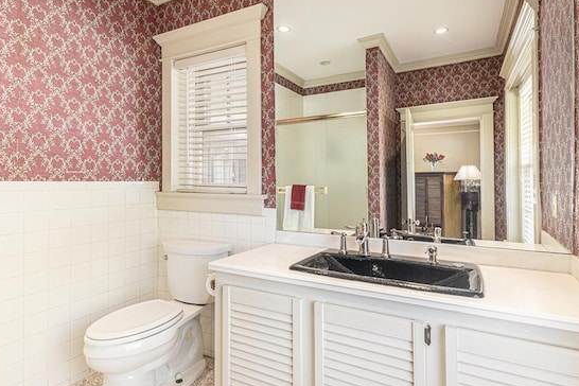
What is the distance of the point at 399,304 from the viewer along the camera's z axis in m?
1.19

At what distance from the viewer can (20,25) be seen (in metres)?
1.77

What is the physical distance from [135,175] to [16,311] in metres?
1.03

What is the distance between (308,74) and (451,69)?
2.64 feet

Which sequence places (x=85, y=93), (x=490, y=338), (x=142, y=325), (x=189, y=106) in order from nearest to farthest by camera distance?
1. (x=490, y=338)
2. (x=142, y=325)
3. (x=85, y=93)
4. (x=189, y=106)

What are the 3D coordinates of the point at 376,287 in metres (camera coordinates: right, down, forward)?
(0.33, 0.36, 1.23)

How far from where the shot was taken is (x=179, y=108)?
2505mm

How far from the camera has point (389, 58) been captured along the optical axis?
5.72 ft

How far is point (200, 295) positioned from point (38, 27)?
1.84 metres

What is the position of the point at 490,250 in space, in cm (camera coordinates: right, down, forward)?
(95, 27, 153)

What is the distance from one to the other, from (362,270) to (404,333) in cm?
51

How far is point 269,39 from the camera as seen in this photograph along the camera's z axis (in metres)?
2.07

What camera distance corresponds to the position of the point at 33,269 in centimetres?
188

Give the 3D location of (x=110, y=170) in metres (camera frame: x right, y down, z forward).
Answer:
(-1.22, -0.16, 2.25)

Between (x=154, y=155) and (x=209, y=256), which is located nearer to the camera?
(x=209, y=256)

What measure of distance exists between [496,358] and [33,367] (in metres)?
2.29

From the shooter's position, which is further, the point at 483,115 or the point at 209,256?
the point at 209,256

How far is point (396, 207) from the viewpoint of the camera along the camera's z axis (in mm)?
1746

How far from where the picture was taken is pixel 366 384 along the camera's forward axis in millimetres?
1245

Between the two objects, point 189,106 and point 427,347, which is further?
point 189,106

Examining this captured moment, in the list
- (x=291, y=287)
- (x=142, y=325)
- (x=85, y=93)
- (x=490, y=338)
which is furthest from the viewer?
(x=85, y=93)

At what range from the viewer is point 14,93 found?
1753mm

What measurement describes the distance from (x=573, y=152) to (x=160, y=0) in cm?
278
